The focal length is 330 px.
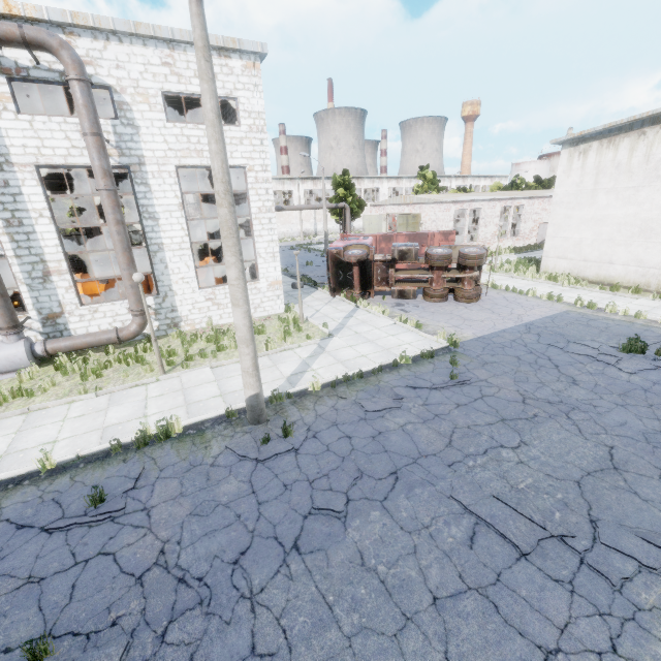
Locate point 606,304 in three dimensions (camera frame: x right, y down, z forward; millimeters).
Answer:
(12435, -1185, 14875)

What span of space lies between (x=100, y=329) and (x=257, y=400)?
978cm

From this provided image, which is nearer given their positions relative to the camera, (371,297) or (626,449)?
(626,449)

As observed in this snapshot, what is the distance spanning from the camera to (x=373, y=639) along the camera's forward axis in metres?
4.13

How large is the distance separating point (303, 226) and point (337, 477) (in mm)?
56619

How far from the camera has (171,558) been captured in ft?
17.2

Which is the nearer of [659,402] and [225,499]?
[225,499]

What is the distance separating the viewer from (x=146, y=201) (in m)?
13.2

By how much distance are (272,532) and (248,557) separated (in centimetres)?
51

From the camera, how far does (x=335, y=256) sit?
18359 mm

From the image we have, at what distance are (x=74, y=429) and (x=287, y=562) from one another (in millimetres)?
6994

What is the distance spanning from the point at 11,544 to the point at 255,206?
44.4 feet

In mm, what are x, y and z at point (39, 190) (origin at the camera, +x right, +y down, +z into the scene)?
(-10274, -4946, 11680)

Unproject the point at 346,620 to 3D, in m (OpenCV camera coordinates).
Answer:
(0.21, 3.80, 4.34)

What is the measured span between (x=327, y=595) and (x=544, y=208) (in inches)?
1663

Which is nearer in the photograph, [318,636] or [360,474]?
[318,636]

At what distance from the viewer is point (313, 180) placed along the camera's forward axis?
57219 millimetres

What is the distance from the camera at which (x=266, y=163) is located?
14875 millimetres

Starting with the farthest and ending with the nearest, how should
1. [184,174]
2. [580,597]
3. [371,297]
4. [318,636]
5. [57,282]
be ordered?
[184,174], [371,297], [57,282], [580,597], [318,636]

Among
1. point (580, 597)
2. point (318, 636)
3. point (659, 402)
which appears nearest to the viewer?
point (318, 636)

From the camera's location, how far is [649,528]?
5.32 m

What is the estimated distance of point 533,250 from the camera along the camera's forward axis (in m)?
32.2

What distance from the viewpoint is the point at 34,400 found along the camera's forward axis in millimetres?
10062
